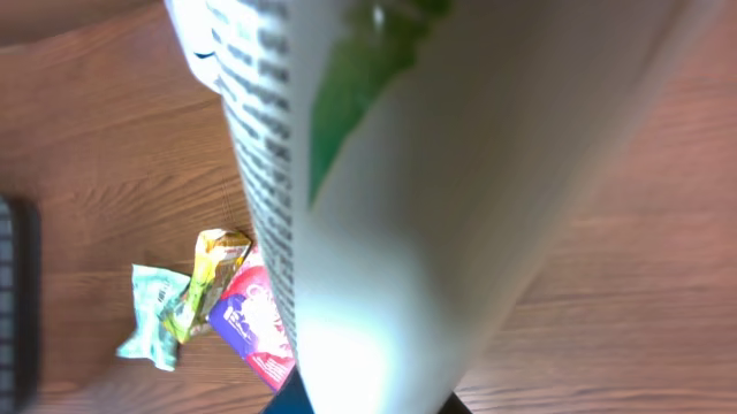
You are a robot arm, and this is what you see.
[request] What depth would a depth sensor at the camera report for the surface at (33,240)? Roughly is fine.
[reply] About 22 inches
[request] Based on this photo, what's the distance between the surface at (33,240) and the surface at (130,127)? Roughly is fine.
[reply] About 10 inches
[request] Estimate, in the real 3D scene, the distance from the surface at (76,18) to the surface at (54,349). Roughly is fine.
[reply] About 20 inches
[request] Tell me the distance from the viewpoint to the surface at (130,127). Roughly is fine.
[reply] About 21 inches
